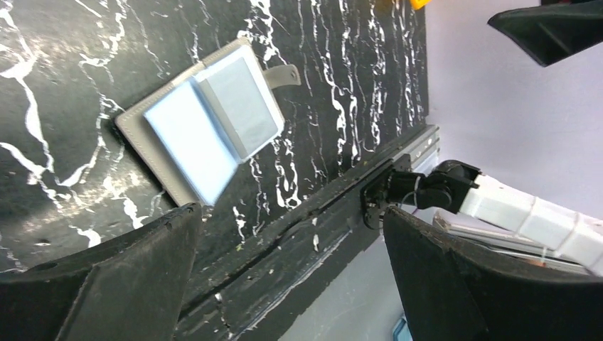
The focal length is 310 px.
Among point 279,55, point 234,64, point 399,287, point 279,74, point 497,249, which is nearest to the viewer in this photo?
point 399,287

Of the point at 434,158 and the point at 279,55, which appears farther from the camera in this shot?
the point at 434,158

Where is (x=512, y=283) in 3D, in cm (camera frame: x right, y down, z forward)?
(4.4, 2.2, 6.1)

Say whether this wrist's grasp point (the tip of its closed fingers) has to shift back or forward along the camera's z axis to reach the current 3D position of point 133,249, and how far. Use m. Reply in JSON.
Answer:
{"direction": "back", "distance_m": 0.061}

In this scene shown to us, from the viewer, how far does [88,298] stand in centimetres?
6.8

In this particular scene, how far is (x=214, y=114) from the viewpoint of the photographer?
0.28 m

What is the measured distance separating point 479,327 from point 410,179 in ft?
1.67

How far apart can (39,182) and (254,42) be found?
22.8 centimetres

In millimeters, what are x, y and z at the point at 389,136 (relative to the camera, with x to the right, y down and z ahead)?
(180, -71, 591)

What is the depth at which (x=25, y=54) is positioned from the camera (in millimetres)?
191

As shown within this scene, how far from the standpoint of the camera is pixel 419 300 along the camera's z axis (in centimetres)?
10.6

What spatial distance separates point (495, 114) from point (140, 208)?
733 mm

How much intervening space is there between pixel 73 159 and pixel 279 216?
0.732 feet

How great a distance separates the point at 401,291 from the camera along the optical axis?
4.92 inches

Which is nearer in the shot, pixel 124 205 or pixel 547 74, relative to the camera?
pixel 124 205

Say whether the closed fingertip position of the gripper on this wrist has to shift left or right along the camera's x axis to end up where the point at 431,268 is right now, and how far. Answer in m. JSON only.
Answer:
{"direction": "right", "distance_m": 0.045}

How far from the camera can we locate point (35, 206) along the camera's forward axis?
202 mm

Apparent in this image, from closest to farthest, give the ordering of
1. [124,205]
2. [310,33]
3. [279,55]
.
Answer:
1. [124,205]
2. [279,55]
3. [310,33]

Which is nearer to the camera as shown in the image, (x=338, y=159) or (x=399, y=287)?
(x=399, y=287)

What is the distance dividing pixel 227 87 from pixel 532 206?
17.85 inches

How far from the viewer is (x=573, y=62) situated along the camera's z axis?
56.3 centimetres

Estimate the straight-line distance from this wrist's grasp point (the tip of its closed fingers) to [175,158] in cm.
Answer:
13.3

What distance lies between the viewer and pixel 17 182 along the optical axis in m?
0.19

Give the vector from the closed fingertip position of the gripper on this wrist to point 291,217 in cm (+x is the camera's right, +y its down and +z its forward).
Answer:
(-0.3, 4.0, 25.3)

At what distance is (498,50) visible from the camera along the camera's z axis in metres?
0.62

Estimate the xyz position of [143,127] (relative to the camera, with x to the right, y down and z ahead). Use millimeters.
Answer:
(-115, -35, 230)

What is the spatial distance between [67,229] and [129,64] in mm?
130
